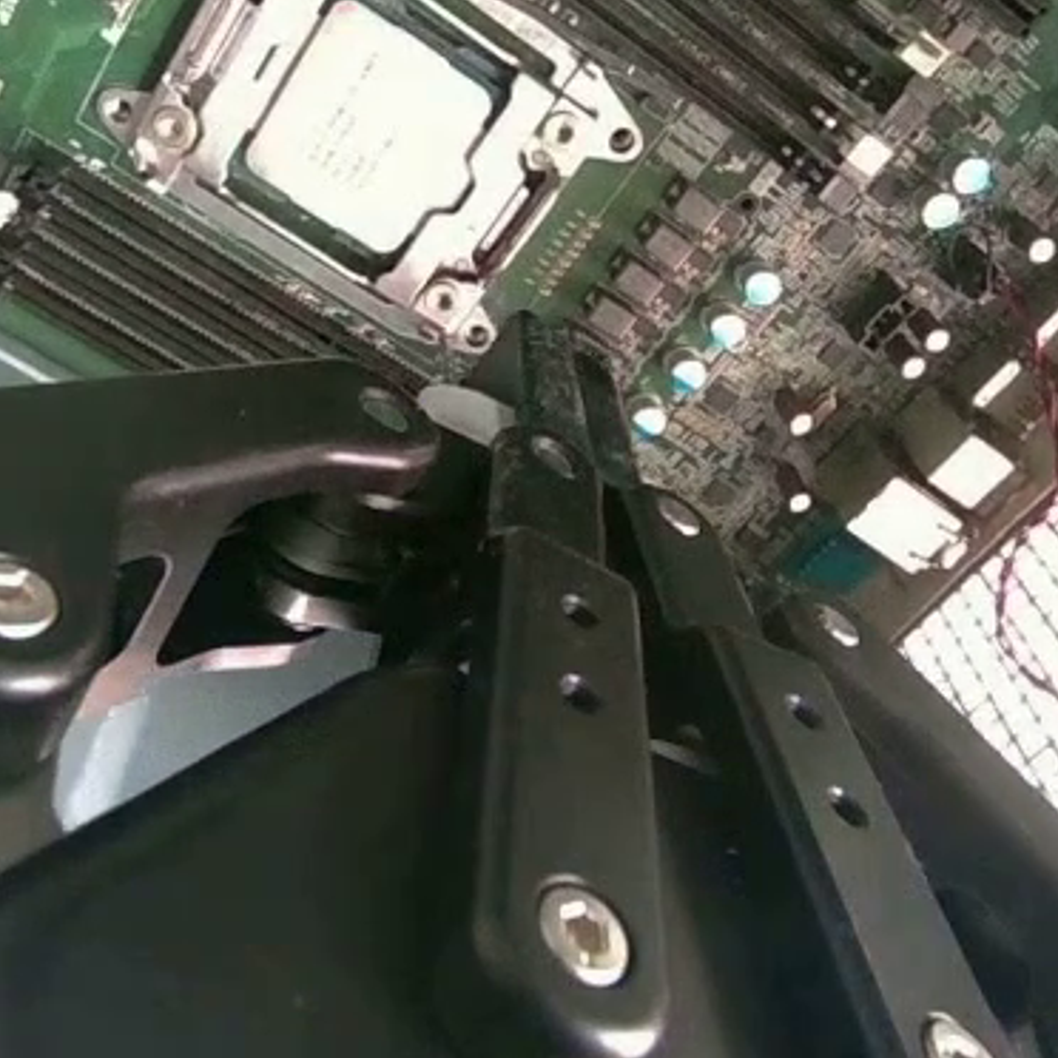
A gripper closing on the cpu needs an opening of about 4.4 cm.
